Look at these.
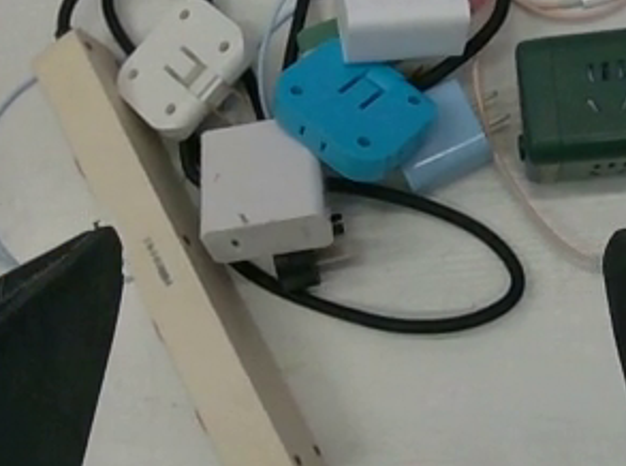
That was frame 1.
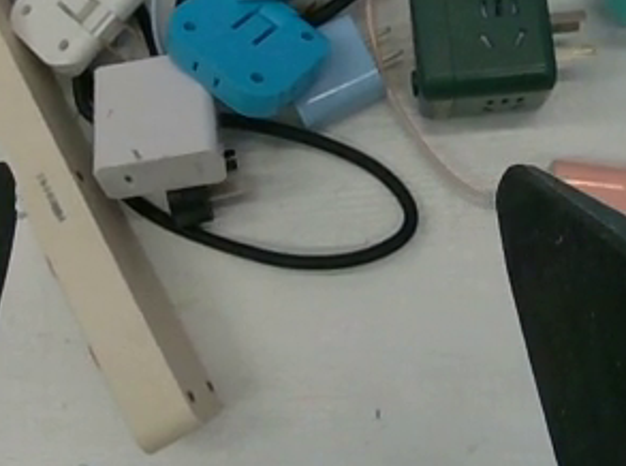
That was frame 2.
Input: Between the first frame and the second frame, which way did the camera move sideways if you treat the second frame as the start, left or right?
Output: Left
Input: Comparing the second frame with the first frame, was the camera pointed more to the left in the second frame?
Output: No
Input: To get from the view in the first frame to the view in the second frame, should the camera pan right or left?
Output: Right
